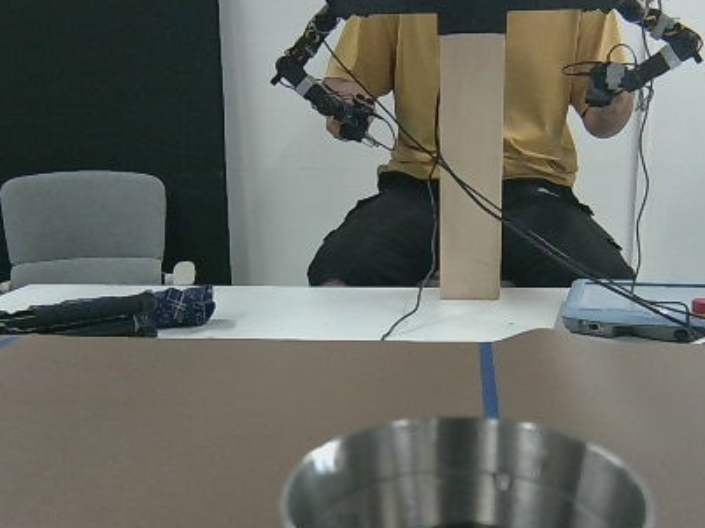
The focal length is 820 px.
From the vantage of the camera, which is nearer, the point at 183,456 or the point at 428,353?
the point at 183,456

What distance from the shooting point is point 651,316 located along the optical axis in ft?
3.348

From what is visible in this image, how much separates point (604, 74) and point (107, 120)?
60.72 inches

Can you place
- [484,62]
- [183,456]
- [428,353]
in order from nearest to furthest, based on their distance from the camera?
1. [183,456]
2. [428,353]
3. [484,62]

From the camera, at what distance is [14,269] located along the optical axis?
2.303 metres

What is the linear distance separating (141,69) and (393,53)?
960 mm

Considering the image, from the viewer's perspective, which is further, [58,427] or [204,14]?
[204,14]

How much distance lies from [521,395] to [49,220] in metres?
2.028

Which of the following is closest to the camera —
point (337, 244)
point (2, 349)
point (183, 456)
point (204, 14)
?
point (183, 456)

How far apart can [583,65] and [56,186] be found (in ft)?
4.764

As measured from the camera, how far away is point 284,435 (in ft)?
1.572

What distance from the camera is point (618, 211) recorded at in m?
2.486

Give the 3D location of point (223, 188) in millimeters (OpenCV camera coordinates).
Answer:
(-376, -219, 2427)

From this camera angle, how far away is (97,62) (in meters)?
2.380

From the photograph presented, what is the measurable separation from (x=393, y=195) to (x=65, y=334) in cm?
79.9

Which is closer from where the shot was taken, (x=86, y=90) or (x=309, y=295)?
(x=309, y=295)

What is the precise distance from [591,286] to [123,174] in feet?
5.089

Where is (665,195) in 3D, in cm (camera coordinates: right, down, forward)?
(95.3, -20.9, 246.2)

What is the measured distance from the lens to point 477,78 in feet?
3.959

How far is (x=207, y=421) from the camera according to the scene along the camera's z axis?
1.659 ft

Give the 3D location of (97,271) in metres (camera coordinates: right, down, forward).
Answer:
(-0.717, 0.022, 2.335)

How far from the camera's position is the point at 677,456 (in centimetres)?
43.2

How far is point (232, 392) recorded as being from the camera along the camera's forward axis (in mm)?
560
